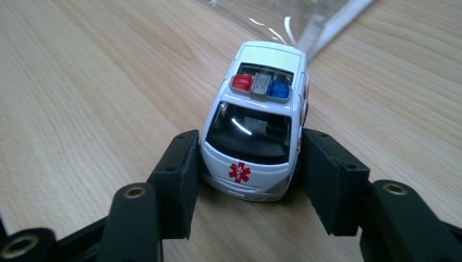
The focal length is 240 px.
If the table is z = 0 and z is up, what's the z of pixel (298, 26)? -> around 0.0 cm
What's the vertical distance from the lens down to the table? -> around 10.5 cm
